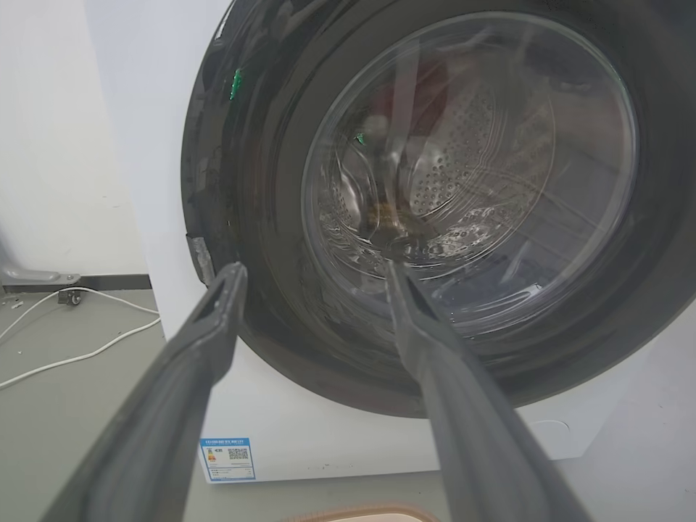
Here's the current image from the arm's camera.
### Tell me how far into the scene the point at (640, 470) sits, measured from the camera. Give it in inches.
Approximately 24.5 inches.

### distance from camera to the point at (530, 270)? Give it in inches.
Approximately 16.1 inches.

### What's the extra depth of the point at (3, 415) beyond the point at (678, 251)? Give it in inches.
Approximately 12.7 inches.

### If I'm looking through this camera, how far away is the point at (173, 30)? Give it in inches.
Approximately 9.3 inches.

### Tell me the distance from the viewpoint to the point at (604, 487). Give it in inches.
Approximately 23.6 inches.

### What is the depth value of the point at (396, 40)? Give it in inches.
Approximately 10.1 inches.

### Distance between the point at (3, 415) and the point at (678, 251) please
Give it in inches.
Approximately 43.4 inches.

